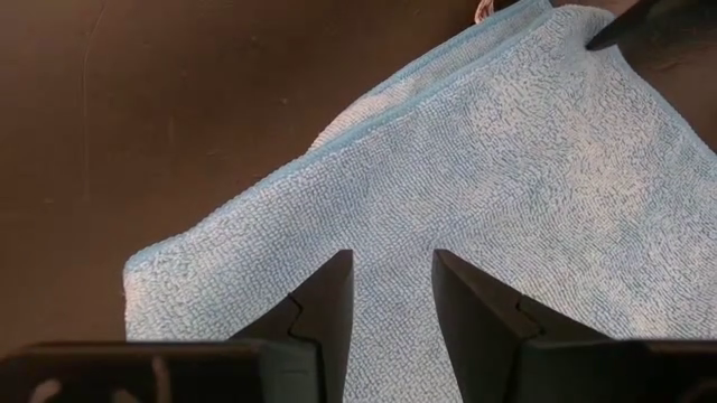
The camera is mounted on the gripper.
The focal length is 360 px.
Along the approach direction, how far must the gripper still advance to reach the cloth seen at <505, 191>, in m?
0.075 metres in the pointing direction.

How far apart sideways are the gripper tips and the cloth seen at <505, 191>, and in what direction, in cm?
It comes to 6.1 centimetres right.

